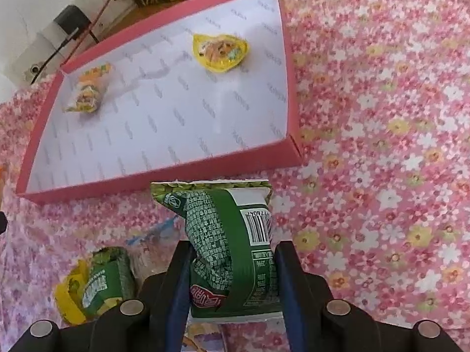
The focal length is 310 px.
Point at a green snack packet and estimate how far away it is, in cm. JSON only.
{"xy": [227, 215], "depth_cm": 11.2}
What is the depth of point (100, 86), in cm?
29.0
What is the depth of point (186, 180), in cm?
19.9
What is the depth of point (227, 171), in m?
0.19
